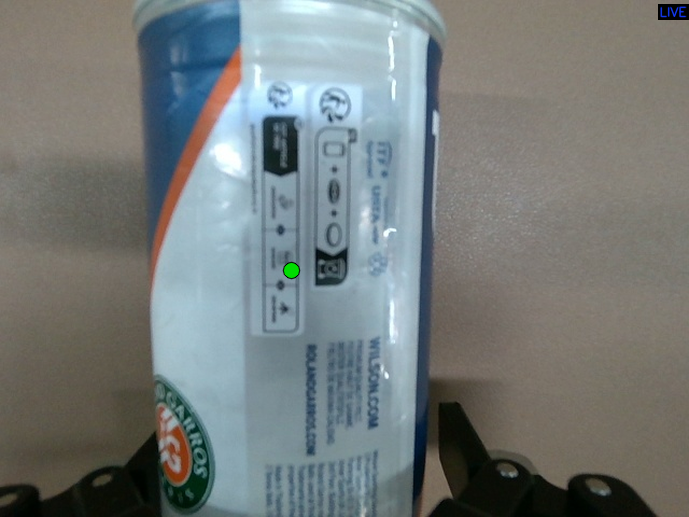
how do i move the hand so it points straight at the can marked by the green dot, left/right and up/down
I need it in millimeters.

1 to the left, 67 up

